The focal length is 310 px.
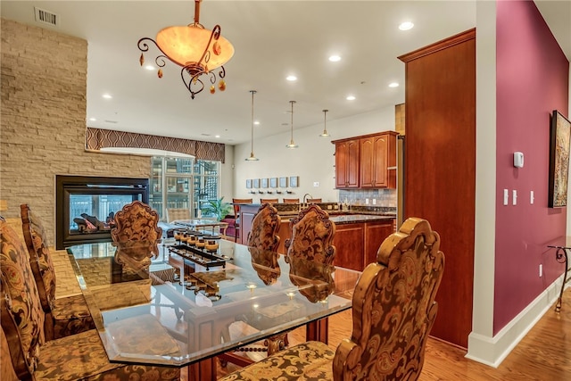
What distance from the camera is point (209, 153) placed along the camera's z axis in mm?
10648

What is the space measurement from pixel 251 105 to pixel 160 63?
2.33 meters

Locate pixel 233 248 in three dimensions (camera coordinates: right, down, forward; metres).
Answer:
(-0.51, 0.57, 3.04)

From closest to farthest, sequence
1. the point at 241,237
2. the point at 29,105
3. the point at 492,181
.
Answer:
the point at 492,181 → the point at 29,105 → the point at 241,237

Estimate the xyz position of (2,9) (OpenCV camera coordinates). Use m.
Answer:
(-2.79, -1.79, 3.07)

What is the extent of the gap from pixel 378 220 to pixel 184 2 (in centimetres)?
360

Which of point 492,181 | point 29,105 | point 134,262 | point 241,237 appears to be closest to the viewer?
point 492,181

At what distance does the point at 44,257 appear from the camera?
72.4 inches

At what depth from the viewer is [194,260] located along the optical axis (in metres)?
2.30

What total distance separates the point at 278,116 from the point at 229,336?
654 cm

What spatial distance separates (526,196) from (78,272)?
3541 millimetres

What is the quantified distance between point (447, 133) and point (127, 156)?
3756 millimetres

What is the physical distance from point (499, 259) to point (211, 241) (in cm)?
213

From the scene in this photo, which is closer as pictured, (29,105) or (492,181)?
(492,181)

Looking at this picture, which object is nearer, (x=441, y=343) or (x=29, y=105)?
(x=441, y=343)

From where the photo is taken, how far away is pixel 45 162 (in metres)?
3.48

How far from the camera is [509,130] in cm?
232

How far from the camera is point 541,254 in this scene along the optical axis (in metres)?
3.10

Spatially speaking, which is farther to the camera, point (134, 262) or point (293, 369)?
point (134, 262)

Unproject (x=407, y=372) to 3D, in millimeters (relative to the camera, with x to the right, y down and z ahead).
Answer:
(392, 586, 1002)

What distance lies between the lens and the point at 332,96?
5734mm

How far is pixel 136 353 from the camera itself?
1.04 metres

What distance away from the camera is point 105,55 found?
13.3 ft
